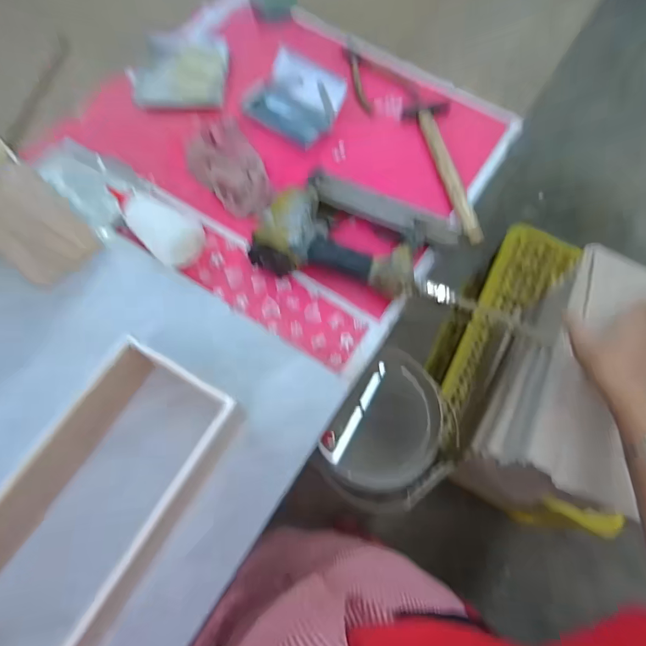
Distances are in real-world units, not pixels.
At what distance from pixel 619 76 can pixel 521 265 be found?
2.992 ft

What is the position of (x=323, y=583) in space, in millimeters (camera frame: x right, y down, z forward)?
(1, 263, 416)

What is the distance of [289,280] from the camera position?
0.515 metres

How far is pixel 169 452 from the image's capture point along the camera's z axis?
0.444 m

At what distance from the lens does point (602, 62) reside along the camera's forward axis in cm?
137.6

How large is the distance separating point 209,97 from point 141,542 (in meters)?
0.594

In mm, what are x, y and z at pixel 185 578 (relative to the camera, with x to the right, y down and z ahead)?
(-131, 245, 394)

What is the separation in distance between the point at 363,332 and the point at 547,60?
0.592 meters

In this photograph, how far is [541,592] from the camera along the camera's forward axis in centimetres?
98.7

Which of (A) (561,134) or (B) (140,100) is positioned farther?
(A) (561,134)

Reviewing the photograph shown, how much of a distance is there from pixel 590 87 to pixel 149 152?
1512 millimetres

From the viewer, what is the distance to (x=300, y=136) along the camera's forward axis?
1.957 feet

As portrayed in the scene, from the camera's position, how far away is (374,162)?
1.961 feet

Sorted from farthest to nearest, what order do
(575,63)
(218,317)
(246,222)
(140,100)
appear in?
1. (575,63)
2. (140,100)
3. (246,222)
4. (218,317)

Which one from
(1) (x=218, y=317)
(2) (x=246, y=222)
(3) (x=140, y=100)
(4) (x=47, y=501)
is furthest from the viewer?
(3) (x=140, y=100)

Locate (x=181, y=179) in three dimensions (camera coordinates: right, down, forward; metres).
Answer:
(-0.197, -0.200, 0.573)

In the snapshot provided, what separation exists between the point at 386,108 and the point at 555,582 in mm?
1130

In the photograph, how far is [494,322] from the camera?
3.015 feet

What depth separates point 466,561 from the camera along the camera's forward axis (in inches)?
39.80

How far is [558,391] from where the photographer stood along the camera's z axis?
51.9cm

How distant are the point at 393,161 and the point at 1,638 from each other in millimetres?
688

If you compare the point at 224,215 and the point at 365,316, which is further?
the point at 224,215

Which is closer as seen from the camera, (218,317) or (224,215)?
(218,317)
